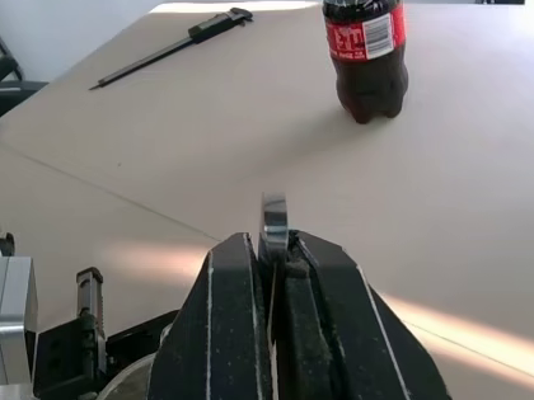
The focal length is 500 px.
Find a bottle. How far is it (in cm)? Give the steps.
Pixel: (365, 22)
Edges: (326, 28), (404, 14)
Span in pixels = √((404 − 326)² + (28 − 14)²) = 79 px
Actual span ≈ 5.5 cm
Depth = focal length × actual span ÷ span in pixels = 500 × 5.5 ÷ 79 = 34.8 cm
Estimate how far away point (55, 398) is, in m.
0.210
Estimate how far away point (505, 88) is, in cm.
39.2
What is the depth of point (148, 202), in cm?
44.1
